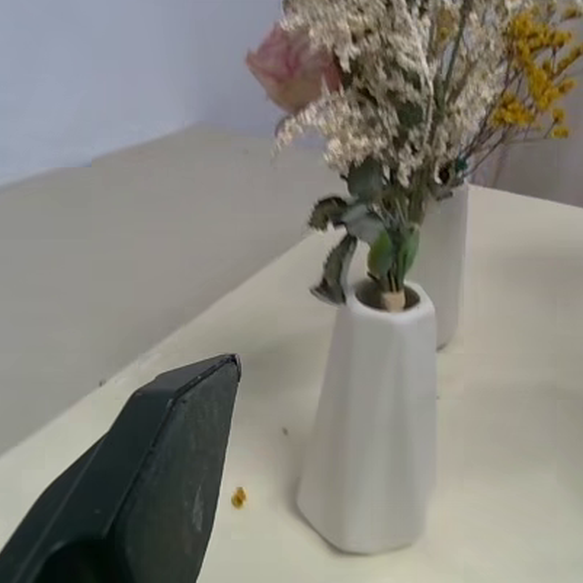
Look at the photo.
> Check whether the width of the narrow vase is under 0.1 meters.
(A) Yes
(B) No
A
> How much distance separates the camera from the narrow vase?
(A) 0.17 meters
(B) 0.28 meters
B
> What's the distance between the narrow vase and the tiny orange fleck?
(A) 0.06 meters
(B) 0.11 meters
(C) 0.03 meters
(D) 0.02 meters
B
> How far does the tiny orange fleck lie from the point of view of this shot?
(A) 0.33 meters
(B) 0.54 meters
A
